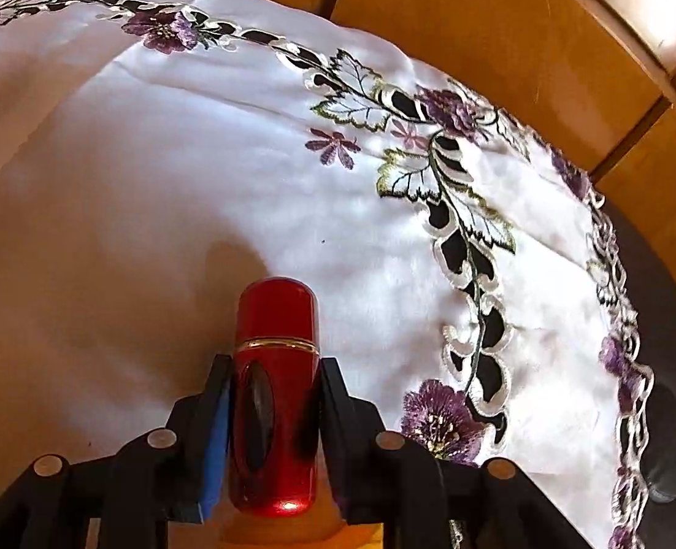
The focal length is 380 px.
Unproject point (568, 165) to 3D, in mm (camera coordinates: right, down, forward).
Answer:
(239, -106, 321)

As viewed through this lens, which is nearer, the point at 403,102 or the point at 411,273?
the point at 411,273

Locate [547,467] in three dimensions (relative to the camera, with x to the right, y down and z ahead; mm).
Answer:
(108, 93, 149)

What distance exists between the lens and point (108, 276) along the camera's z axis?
112mm

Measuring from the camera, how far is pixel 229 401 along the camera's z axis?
98 mm

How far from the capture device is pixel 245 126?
17.2 cm

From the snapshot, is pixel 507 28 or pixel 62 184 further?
pixel 507 28

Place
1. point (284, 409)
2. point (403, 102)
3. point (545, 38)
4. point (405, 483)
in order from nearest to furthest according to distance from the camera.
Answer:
1. point (405, 483)
2. point (284, 409)
3. point (403, 102)
4. point (545, 38)

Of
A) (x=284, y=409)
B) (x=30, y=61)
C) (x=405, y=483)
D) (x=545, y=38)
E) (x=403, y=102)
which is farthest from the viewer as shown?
(x=545, y=38)

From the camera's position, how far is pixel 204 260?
0.431 feet

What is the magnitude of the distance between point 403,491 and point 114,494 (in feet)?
0.18

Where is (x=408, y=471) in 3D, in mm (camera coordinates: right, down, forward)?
(16, 41, 71)

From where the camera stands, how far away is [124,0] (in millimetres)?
194

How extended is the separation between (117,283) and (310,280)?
72mm

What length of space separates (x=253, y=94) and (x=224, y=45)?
0.06 meters

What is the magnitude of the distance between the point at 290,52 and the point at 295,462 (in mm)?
239

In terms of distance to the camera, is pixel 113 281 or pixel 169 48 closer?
pixel 113 281

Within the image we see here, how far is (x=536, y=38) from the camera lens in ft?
0.96

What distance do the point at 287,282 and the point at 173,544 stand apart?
0.09 metres

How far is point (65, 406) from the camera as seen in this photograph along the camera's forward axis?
8.7cm

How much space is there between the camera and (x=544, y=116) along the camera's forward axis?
36.2 centimetres

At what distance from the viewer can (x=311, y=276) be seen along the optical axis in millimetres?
147

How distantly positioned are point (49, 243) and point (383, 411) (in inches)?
5.38
